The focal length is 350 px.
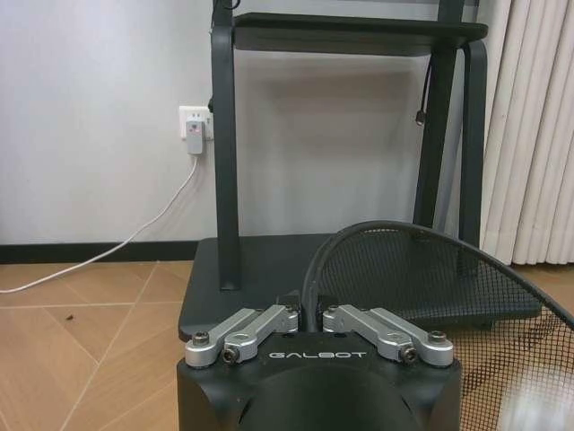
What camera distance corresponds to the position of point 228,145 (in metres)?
0.67

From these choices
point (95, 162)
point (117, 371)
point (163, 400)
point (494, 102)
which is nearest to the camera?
point (163, 400)

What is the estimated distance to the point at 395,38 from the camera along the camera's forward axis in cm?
68.7

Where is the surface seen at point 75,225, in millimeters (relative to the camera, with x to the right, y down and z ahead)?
(-591, 13, 986)

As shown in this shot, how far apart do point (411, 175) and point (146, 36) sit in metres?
0.79

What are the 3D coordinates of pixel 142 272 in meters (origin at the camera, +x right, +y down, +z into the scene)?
(-0.394, 0.140, 0.963)

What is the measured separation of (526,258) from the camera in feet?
3.17

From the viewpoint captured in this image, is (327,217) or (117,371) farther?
(327,217)

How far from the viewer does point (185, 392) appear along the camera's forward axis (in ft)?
0.42

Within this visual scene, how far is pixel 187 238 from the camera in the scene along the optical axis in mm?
1027

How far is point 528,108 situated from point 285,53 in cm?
60.9

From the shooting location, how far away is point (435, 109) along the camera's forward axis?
865 millimetres

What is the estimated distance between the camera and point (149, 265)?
1.00m

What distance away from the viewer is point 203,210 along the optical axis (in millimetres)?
1005

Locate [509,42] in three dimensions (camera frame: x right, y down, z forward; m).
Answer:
(0.514, -0.411, 0.802)

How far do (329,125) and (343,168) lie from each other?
0.418ft

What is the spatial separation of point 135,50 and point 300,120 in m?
0.44

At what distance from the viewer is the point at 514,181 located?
2.932ft

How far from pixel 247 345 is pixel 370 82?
36.84 inches

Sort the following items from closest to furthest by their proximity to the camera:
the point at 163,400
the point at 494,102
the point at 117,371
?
the point at 163,400 < the point at 117,371 < the point at 494,102

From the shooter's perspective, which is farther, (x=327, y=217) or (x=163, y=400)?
(x=327, y=217)

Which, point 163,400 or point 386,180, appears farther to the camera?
point 386,180

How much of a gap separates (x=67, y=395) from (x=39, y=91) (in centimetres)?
72.8
